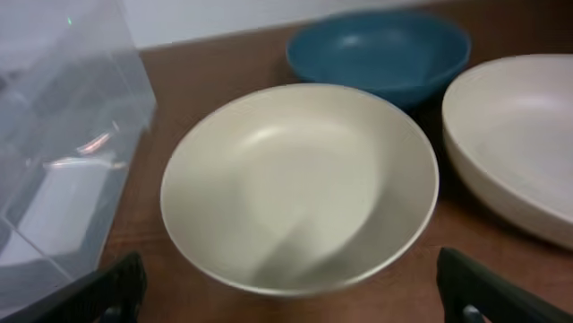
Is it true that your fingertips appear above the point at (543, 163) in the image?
No.
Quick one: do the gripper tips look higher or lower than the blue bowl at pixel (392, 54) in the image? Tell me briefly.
The gripper tips are lower in the image.
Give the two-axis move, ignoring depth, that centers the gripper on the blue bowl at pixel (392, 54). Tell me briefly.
It needs 14.8 cm right and 3.9 cm up.
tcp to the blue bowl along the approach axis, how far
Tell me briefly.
Around 35.4 cm to go.
